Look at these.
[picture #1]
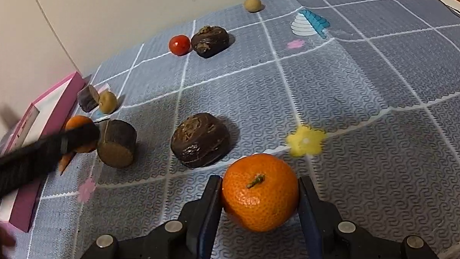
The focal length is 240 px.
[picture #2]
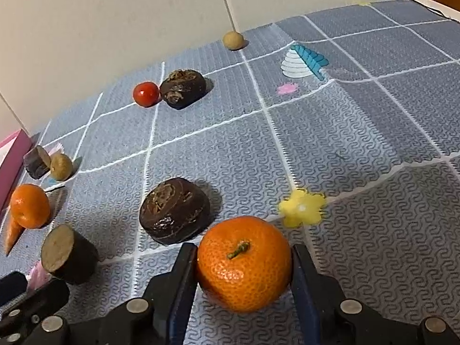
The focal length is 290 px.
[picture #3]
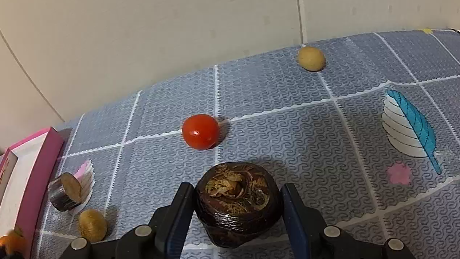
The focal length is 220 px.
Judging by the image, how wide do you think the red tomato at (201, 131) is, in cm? 3.2 cm
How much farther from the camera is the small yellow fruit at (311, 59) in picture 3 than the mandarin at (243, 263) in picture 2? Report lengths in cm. 9.9 cm
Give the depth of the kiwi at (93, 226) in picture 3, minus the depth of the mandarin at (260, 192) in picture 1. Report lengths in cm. 3.3 cm
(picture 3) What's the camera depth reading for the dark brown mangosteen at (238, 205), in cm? 10.3 cm
